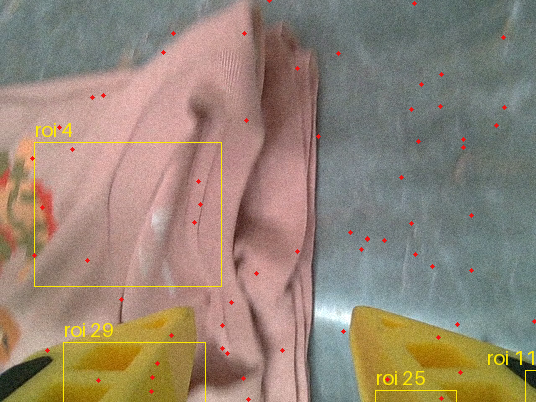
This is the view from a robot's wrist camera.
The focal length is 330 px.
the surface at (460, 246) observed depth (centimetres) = 13.6
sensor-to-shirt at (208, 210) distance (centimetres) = 15.6
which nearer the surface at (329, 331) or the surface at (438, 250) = surface at (438, 250)
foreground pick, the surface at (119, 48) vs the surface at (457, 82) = surface at (457, 82)
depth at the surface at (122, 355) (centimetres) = 7.1
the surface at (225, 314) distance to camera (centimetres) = 17.9
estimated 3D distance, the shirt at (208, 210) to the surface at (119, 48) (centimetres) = 12.3
